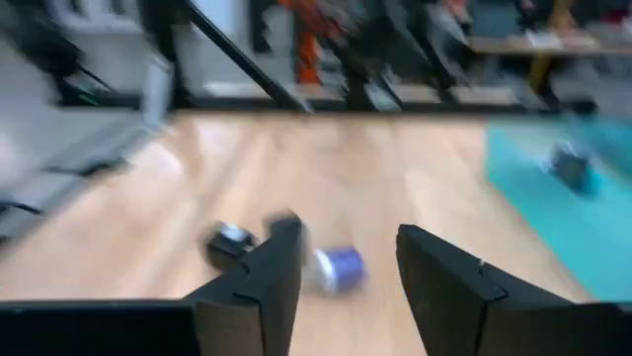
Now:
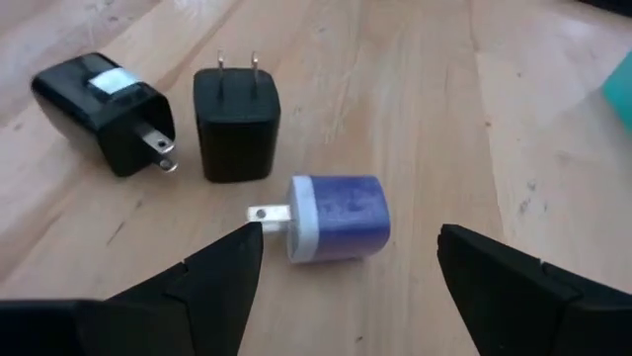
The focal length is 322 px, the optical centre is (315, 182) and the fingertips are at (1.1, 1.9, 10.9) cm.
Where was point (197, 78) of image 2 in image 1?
[264, 220]
